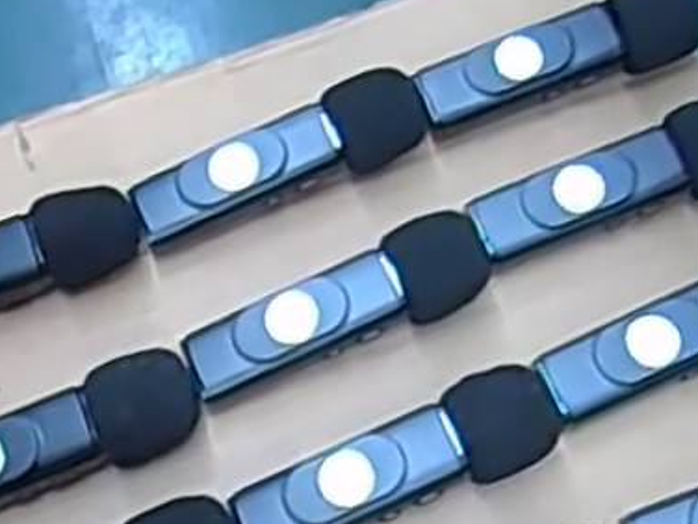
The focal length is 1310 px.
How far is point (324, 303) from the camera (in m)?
0.26
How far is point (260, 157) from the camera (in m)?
0.27
